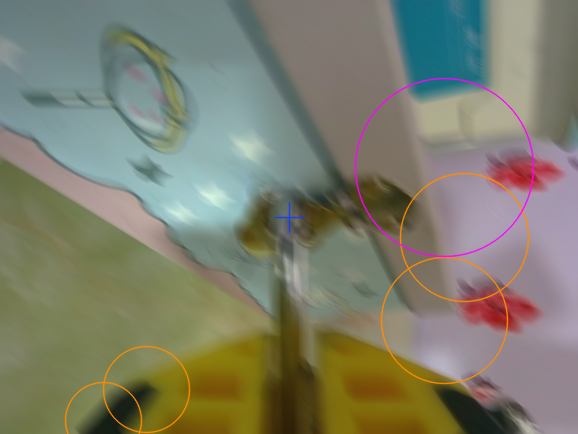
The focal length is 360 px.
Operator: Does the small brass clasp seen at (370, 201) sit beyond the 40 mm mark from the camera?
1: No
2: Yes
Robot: 2
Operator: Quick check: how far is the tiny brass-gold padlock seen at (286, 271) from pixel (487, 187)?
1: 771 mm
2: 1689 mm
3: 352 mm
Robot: 1
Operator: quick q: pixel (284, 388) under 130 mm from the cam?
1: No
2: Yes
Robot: 2
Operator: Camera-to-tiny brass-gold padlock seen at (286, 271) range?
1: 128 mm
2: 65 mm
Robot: 2
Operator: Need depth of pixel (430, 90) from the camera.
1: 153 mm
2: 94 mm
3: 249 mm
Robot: 3
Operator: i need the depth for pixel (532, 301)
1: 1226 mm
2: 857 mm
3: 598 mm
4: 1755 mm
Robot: 3
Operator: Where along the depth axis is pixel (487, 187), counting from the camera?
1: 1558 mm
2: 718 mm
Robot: 2
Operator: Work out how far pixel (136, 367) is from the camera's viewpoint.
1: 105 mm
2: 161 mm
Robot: 1
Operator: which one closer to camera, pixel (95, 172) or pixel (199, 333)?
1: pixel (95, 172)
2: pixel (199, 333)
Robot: 1
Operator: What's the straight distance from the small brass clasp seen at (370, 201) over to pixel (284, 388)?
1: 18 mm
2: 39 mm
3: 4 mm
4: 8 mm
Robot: 2
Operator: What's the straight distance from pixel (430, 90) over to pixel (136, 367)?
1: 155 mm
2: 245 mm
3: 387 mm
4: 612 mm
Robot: 2
